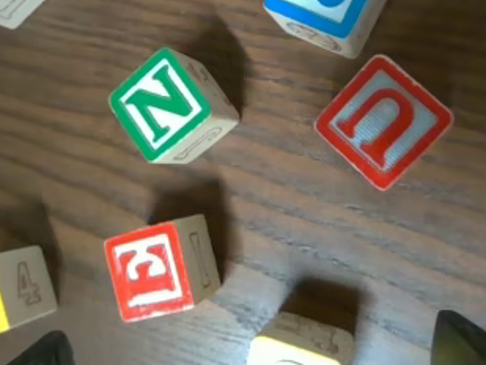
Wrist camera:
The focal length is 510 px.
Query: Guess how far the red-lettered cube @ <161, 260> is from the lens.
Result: 17.5 cm
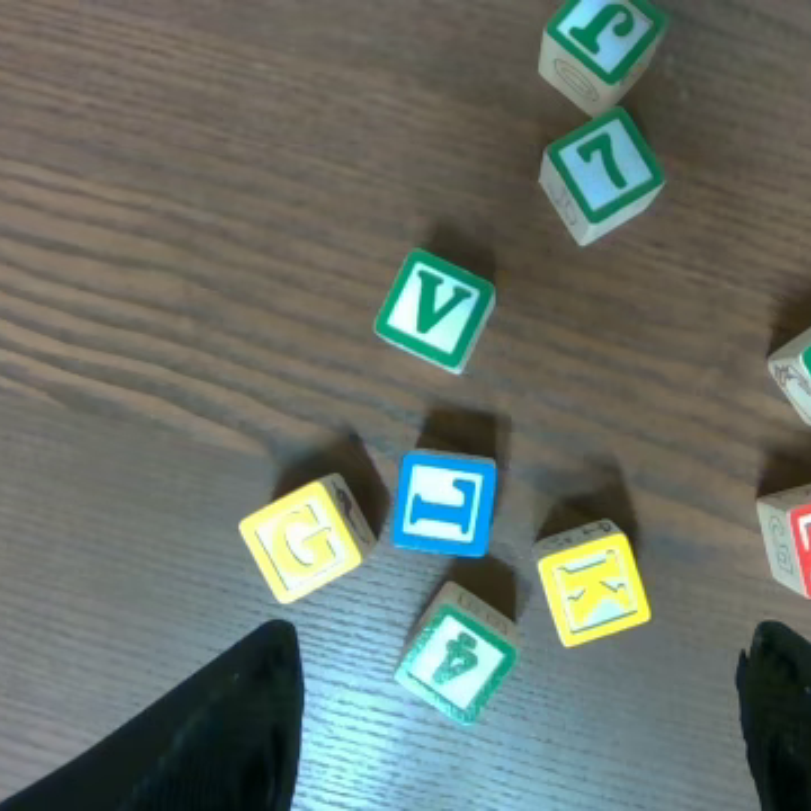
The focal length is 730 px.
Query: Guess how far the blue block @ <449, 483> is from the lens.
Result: 23.2 cm
